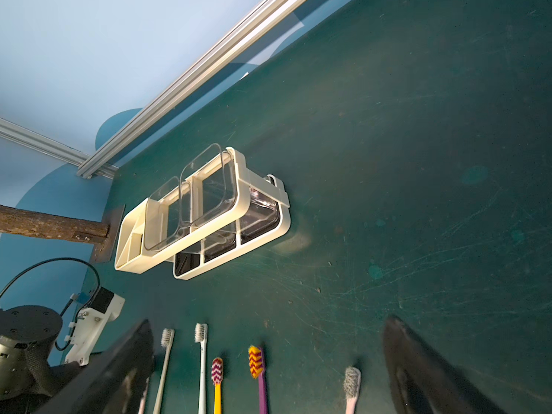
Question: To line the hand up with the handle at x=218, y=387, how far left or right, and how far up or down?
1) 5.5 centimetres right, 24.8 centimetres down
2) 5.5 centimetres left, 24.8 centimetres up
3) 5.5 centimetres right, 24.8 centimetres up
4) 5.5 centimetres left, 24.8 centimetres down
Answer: 4

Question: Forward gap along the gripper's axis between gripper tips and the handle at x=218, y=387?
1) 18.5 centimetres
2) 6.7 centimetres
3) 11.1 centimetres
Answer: 3

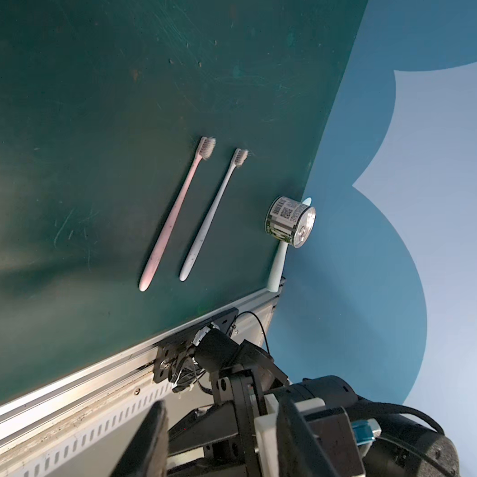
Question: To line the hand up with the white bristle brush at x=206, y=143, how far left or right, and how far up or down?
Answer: 1.8 centimetres left, 1.8 centimetres up.

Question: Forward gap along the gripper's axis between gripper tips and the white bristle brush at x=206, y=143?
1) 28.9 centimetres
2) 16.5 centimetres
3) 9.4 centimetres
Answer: 1

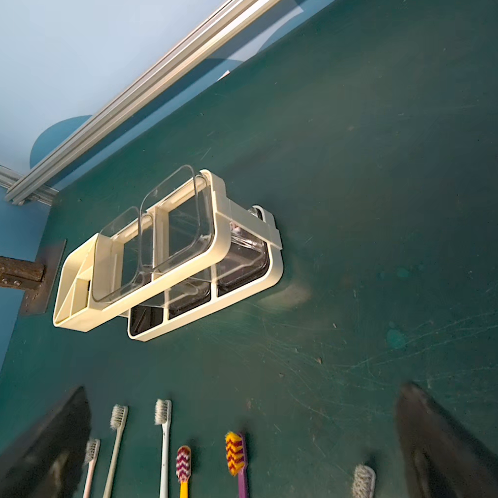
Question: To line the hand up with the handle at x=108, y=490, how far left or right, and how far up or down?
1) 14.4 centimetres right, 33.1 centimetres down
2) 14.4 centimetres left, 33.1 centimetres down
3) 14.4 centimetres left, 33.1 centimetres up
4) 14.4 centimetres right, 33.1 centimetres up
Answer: 2

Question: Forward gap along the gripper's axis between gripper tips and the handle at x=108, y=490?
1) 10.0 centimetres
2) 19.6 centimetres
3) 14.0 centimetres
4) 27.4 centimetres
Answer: 3

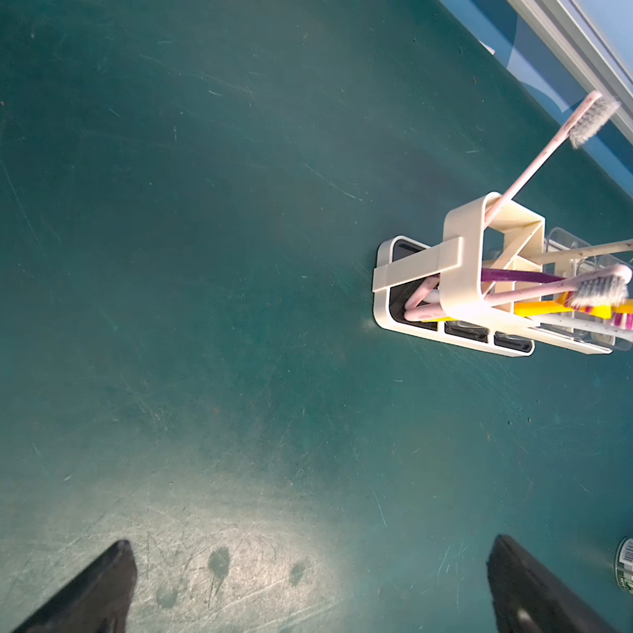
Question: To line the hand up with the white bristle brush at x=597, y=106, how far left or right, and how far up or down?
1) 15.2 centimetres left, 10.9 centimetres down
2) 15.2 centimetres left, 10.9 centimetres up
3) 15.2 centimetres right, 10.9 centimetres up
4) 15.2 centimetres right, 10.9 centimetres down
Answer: 3

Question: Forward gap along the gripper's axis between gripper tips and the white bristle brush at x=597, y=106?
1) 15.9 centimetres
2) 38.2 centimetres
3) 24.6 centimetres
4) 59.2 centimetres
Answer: 1

